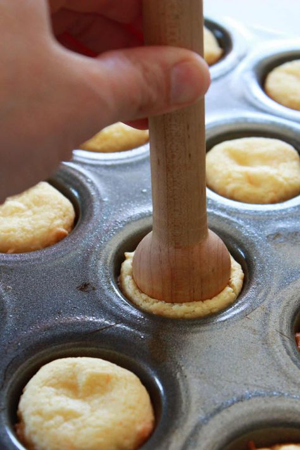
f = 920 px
(1) How long is the rounded wooden tamper head at (x=181, y=269)? Use a full sentence.
Solution: The actual length of the rounded wooden tamper head at (x=181, y=269) is close to 0.033 metres.
(2) Please report the distance between the lens and the rounded wooden tamper head at (x=181, y=269). Use a full sentence.
Solution: The rounded wooden tamper head at (x=181, y=269) has a depth from the camera of 0.311 metres.
(3) Tell me how far into the scene the baked cookie at (x=180, y=307) sits, measured from the camera. Tell me briefly.
Solution: The depth of the baked cookie at (x=180, y=307) is 0.316 metres.
(4) Distance between the rounded wooden tamper head at (x=181, y=269) and the baked cookie at (x=180, y=307) please
Use a full sentence.
Solution: A straight line from the rounded wooden tamper head at (x=181, y=269) to the baked cookie at (x=180, y=307) would be 0.014 metres long.
